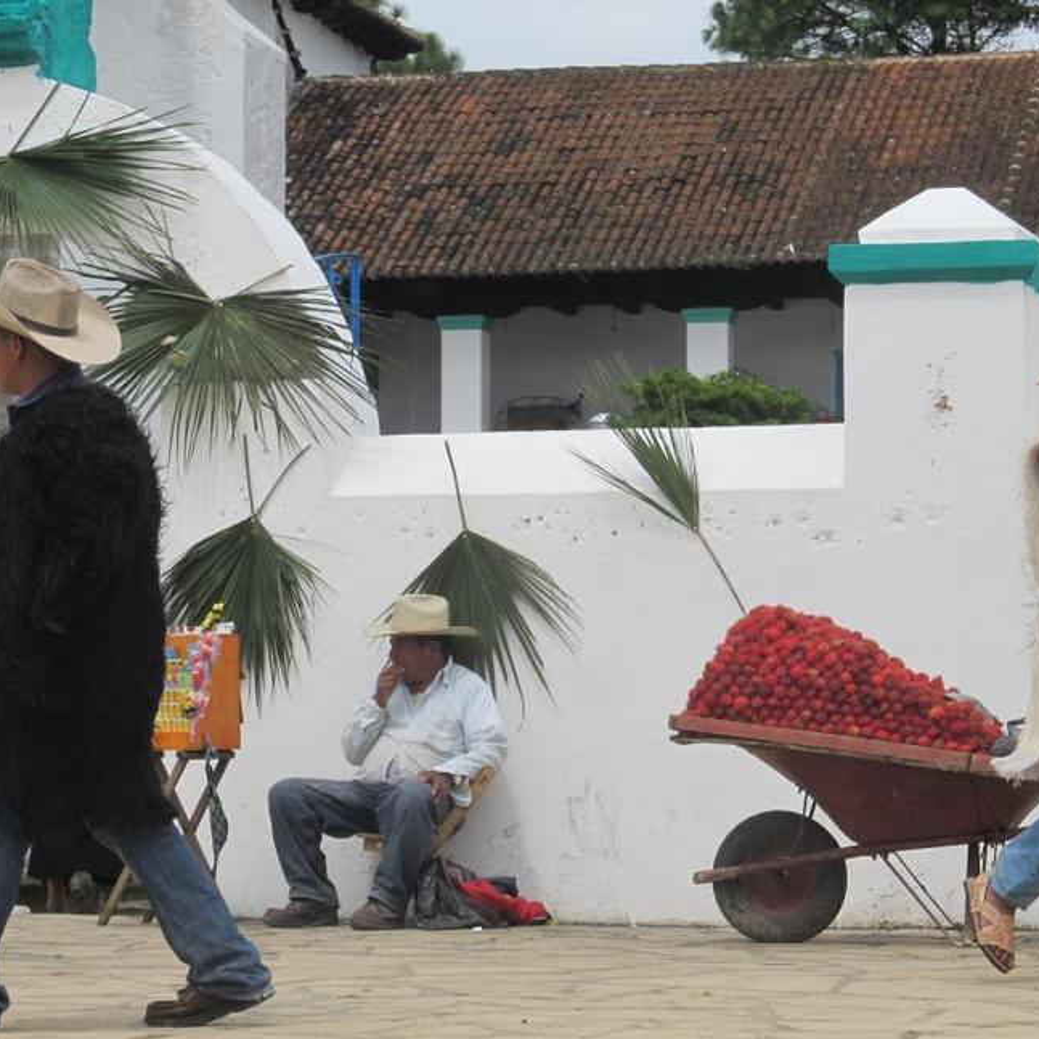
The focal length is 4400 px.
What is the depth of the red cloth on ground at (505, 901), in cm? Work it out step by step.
Edge pixels: (458, 882), (547, 924)
True span: about 35.4 cm
Apparent span = sqrt((547 - 458)^2 + (924 - 882)^2) = 98 px
Distance = focal length * true span / apparent span = 4400 * 35.4 / 98 = 1589.4 cm
